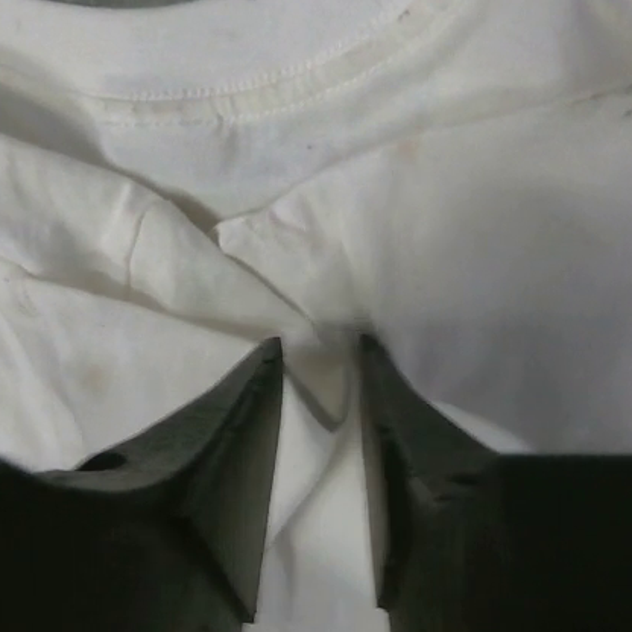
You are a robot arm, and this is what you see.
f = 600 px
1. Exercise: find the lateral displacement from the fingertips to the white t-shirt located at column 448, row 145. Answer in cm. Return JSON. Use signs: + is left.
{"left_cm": -2.7}
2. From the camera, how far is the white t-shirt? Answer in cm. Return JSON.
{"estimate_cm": 12.4}
